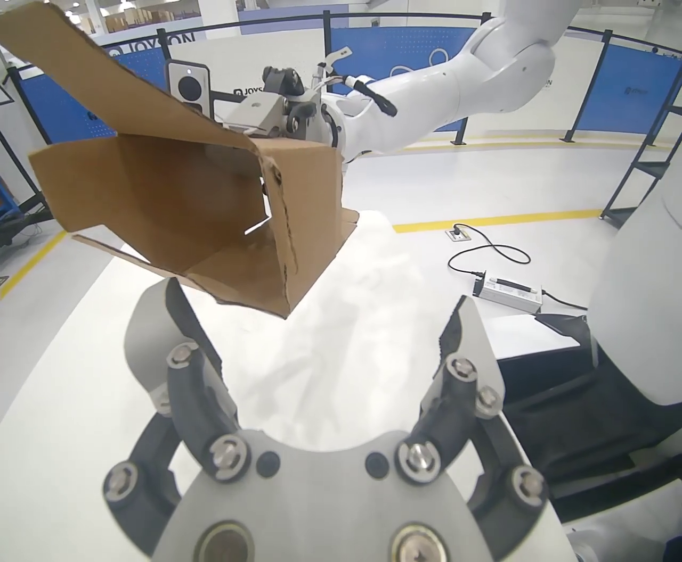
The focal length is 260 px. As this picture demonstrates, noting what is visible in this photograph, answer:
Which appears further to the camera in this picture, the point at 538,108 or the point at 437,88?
the point at 538,108

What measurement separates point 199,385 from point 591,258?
2027 millimetres

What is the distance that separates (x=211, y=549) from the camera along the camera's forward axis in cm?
4.5

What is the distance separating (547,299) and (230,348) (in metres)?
1.432

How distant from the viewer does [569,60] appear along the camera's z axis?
7.484ft

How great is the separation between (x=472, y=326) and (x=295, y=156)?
104 millimetres

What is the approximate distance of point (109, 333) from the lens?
0.368m

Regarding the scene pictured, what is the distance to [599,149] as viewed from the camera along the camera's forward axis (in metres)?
2.538

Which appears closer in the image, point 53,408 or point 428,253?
point 53,408

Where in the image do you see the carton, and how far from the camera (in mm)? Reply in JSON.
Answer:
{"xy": [213, 212], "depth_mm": 178}

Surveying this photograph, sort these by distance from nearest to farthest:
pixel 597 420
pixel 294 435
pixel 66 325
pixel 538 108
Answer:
1. pixel 294 435
2. pixel 66 325
3. pixel 597 420
4. pixel 538 108

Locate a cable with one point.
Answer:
(562, 302)

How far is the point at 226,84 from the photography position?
7.528 ft

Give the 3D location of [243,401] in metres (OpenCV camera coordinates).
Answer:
(-0.097, 0.136, 0.296)

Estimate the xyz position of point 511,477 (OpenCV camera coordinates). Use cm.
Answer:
(4.7, 4.8, 6.0)

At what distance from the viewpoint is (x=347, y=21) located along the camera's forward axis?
213.0 cm

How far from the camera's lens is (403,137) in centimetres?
31.9

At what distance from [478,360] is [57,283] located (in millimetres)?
2099

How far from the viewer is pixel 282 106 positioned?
0.156 metres
